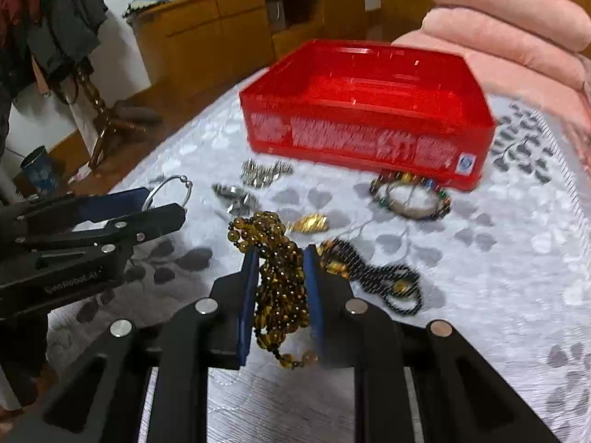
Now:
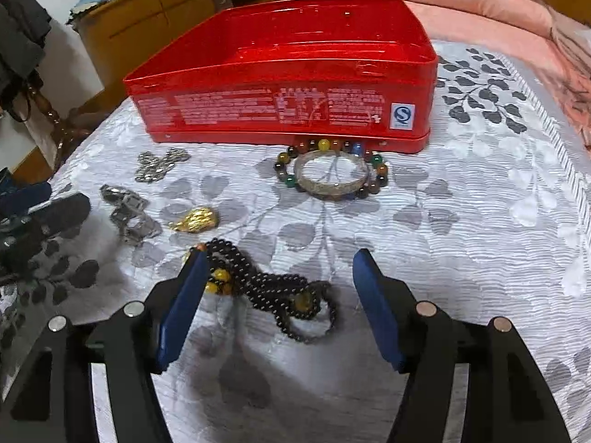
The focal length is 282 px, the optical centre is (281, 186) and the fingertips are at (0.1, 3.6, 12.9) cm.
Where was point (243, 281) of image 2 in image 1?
[356, 271]
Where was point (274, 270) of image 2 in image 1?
[375, 265]
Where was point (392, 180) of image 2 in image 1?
[453, 210]
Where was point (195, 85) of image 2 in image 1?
[313, 114]
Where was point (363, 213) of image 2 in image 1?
[434, 231]
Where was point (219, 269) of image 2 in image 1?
[335, 261]
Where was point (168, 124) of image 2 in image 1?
[276, 140]
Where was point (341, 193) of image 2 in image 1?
[421, 216]
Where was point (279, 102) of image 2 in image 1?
[380, 141]
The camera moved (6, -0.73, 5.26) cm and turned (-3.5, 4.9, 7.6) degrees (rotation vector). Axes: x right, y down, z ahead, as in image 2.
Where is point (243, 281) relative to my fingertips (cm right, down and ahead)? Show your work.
Match in image 1: (356, 271)
Lens distortion: too large to triangulate
Depth ≈ 13.2 cm
Right of the camera ≈ -1.9 cm
Down from the camera ≈ 4.7 cm
From the fingertips = (right, down, depth) − fingertips = (-1.9, 4.7, 13.2) − (0.1, 3.6, 12.9) = (-2.0, 1.1, 0.3) cm
If I closed now, would that point be between the fingertips? maybe
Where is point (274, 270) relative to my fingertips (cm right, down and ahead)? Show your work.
Match in image 1: (375, 265)
Lens distortion: too large to triangulate
Depth ≈ 14.3 cm
Right of the camera = (x − centre x) × depth / focal length = (274 − 281) × 14.3 / 282 = -0.4 cm
Down from the camera = (y − centre y) × depth / focal length = (270 − 186) × 14.3 / 282 = 4.3 cm
From the fingertips = (right, down, depth) − fingertips = (-0.4, 4.3, 14.3) − (0.1, 3.6, 12.9) = (-0.5, 0.7, 1.4) cm
If I closed now, would that point be between the fingertips? maybe
